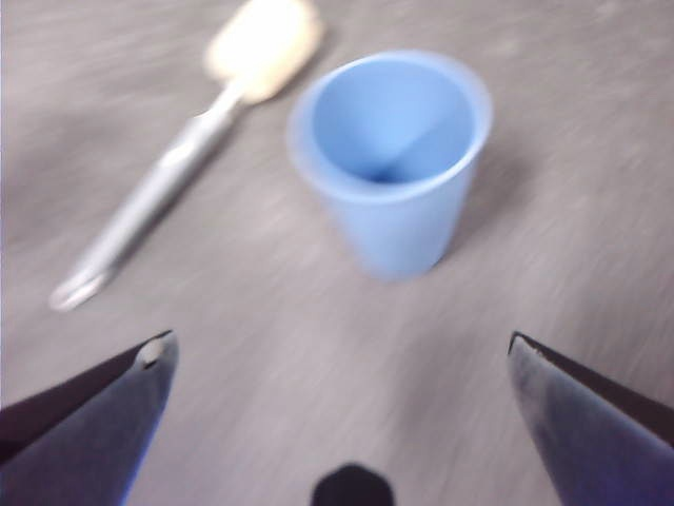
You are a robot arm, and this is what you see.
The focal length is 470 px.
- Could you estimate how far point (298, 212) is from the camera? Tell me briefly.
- Its depth is about 31.9 cm.
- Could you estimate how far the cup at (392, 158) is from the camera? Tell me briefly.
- Its depth is about 27.1 cm.
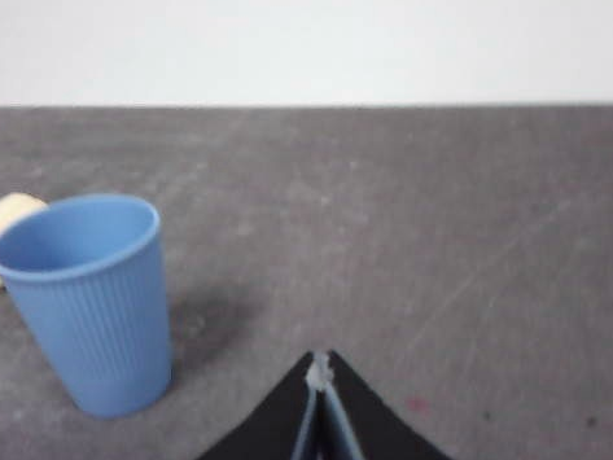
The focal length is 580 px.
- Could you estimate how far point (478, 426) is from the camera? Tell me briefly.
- Its depth is about 29.9 cm.
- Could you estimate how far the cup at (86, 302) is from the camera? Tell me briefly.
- Its depth is about 27.6 cm.
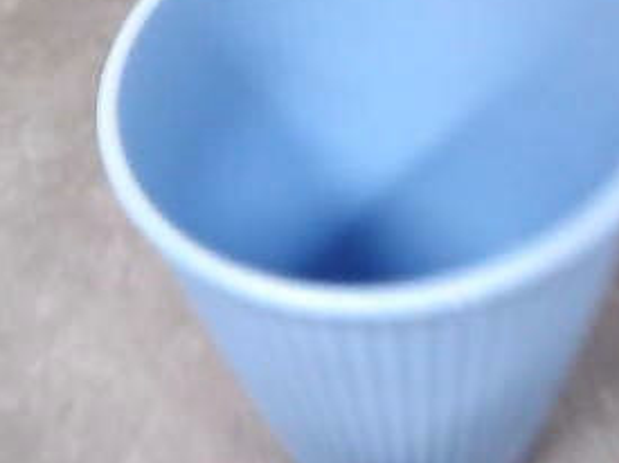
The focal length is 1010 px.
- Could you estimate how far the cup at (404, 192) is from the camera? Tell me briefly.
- Its depth is about 21.3 cm.
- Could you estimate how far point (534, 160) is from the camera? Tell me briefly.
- Its depth is about 18.3 cm.
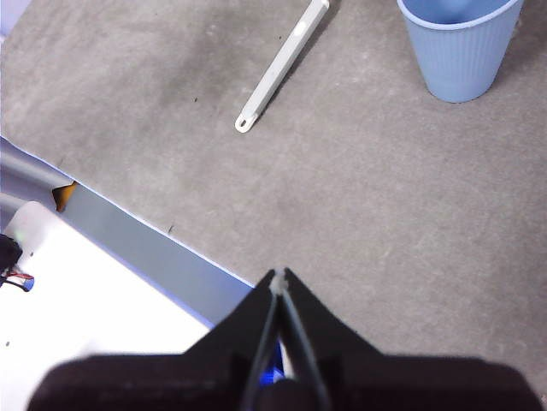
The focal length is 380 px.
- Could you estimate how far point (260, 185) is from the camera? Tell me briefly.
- Its depth is about 38.4 cm.
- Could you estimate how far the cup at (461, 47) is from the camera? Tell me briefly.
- Its depth is about 25.6 cm.
